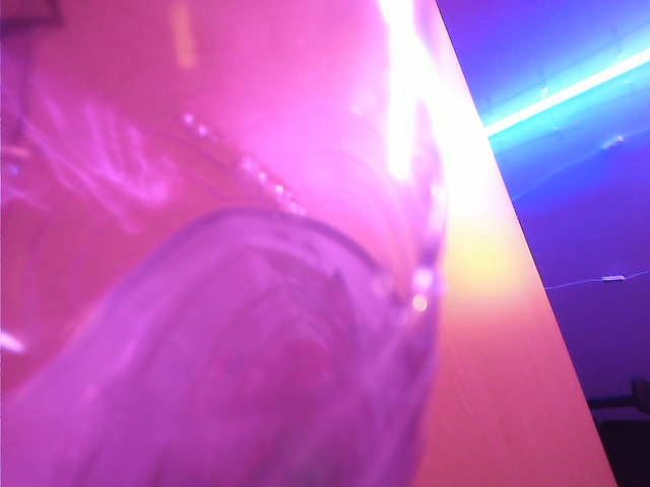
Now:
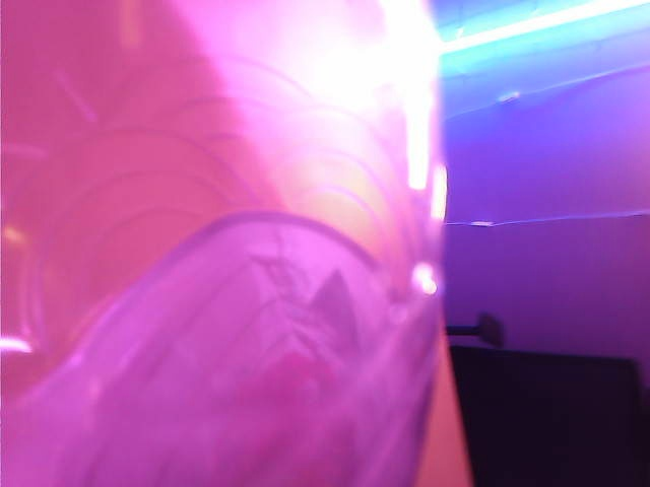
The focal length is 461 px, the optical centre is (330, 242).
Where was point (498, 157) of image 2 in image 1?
[615, 205]
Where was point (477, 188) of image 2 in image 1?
[599, 240]
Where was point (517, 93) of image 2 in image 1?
[622, 137]
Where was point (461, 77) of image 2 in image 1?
[555, 133]
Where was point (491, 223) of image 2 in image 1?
[624, 276]
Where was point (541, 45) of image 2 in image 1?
[636, 85]
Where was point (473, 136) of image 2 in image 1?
[582, 188]
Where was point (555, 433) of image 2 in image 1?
out of view
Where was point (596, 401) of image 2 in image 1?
out of view
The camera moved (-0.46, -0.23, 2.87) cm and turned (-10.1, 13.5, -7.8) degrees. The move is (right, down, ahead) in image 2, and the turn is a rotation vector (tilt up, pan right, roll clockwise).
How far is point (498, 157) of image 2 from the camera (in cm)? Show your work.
Match in image 1: (615, 205)
Lens distortion: small
With the camera's turn undone = (615, 205) rotated by (10.1, -13.5, 7.8) degrees = (493, 159)
Shift in x = 493 - 498 = -5 px, too small to triangulate
Depth ~ 157.2 cm
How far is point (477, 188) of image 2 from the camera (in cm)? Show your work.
Match in image 1: (599, 240)
Lens distortion: small
With the camera's turn undone = (599, 240) rotated by (10.1, -13.5, 7.8) degrees = (474, 189)
Shift in x = 474 - 477 = -3 px, too small to triangulate
Depth ~ 162.4 cm
